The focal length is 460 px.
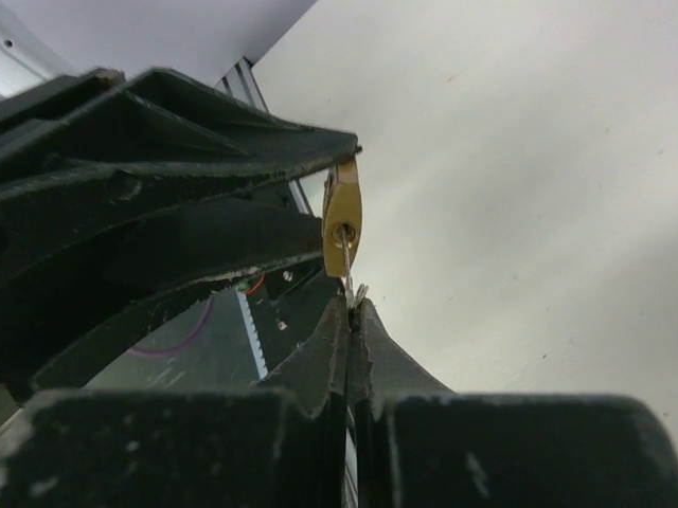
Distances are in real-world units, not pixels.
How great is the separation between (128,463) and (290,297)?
0.466m

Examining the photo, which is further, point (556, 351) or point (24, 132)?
point (556, 351)

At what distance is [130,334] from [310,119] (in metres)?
0.465

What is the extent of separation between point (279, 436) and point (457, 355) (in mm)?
364

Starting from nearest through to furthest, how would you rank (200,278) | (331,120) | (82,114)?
(82,114) < (200,278) < (331,120)

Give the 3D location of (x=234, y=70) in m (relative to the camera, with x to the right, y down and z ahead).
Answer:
(-0.160, -0.284, 0.712)

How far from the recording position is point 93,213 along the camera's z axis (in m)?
0.124

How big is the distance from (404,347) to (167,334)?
348 millimetres

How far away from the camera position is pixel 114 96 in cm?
14.9

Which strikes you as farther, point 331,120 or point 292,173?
point 331,120

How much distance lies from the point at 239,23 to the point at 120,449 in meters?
0.746

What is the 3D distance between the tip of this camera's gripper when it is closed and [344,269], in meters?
0.017

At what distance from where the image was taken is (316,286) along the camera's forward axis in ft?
1.589

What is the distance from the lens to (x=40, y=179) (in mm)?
114

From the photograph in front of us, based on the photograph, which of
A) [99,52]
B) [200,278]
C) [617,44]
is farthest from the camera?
[99,52]

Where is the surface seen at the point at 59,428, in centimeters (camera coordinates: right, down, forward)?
(-2.0, 1.2, 3.3)

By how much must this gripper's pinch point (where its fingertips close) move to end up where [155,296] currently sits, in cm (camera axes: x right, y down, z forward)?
(-6.5, -0.3, 0.4)

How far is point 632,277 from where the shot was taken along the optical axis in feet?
1.035

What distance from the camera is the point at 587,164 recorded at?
357 mm

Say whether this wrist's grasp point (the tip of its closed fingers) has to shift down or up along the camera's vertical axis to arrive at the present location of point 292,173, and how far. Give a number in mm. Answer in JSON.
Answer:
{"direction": "up", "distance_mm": 44}

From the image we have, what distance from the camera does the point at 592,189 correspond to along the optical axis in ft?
1.147

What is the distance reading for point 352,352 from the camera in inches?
3.89

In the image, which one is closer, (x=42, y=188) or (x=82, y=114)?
(x=42, y=188)

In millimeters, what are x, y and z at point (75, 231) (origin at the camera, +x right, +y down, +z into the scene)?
(-69, -6, 123)

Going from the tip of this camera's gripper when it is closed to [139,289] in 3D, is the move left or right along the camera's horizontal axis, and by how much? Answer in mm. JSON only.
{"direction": "left", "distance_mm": 69}

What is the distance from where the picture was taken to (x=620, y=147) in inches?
13.63

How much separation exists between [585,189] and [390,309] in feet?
0.633
